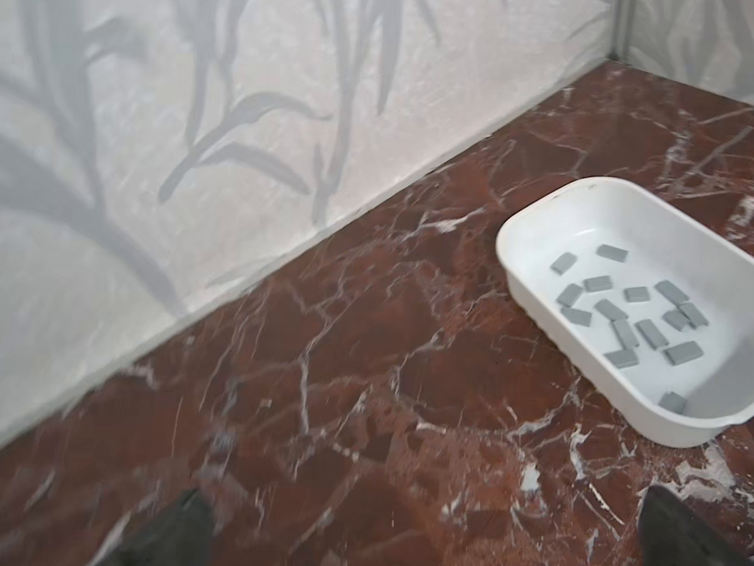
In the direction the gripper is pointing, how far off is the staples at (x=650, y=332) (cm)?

26.9 cm

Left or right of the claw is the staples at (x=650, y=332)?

right

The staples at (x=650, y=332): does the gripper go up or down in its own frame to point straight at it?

down

